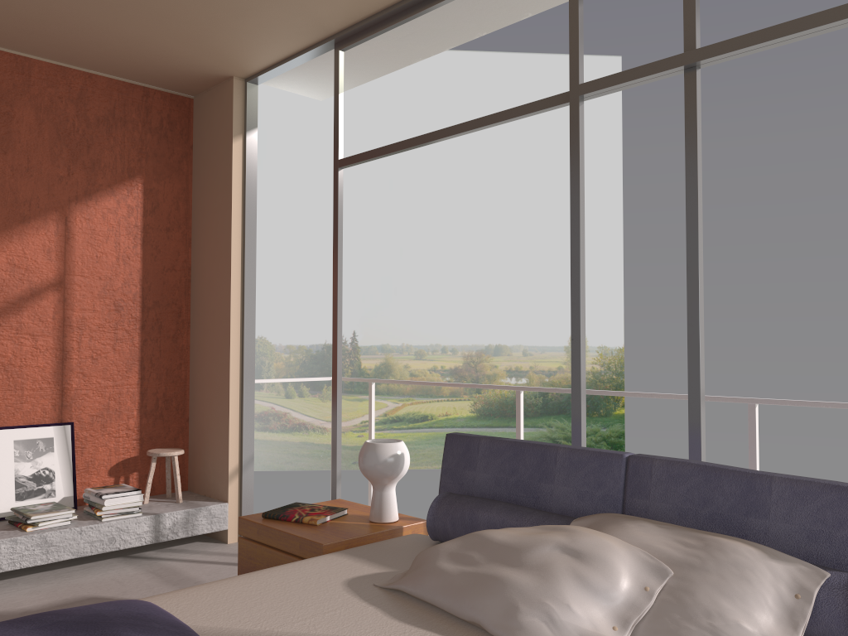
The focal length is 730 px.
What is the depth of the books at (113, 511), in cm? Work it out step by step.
Edges: (84, 511), (141, 509)
Real size ≈ 35.3 cm
Size in pixels = √((141 − 84)² + (511 − 509)²) = 57 px
Distance from the camera = focal length × real size ÷ size in pixels = 730 × 35.3 ÷ 57 = 452.1 cm
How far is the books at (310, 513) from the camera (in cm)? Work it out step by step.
Edges: (262, 516), (347, 512)
Real size ≈ 37.7 cm
Size in pixels = √((347 − 262)² + (516 − 512)²) = 85 px
Distance from the camera = focal length × real size ÷ size in pixels = 730 × 37.7 ÷ 85 = 323.8 cm
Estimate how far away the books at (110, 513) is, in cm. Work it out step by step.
Edges: (83, 511), (141, 513)
Real size ≈ 36.1 cm
Size in pixels = √((141 − 83)² + (513 − 511)²) = 58 px
Distance from the camera = focal length × real size ÷ size in pixels = 730 × 36.1 ÷ 58 = 454.4 cm
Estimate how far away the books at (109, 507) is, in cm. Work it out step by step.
Edges: (84, 502), (143, 503)
Real size ≈ 36.7 cm
Size in pixels = √((143 − 84)² + (503 − 502)²) = 59 px
Distance from the camera = focal length × real size ÷ size in pixels = 730 × 36.7 ÷ 59 = 454.1 cm
